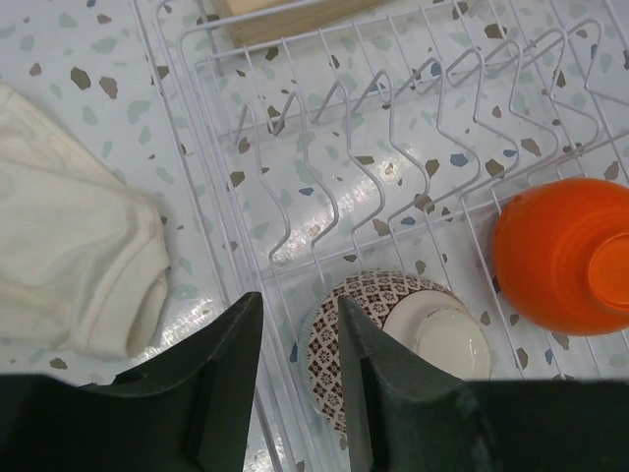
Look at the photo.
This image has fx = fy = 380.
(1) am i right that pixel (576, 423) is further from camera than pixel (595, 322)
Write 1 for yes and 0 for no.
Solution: 0
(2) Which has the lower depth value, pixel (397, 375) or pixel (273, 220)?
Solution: Pixel (397, 375), by the look of it.
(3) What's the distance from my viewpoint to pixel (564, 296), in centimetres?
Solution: 23.7 centimeters from the camera.
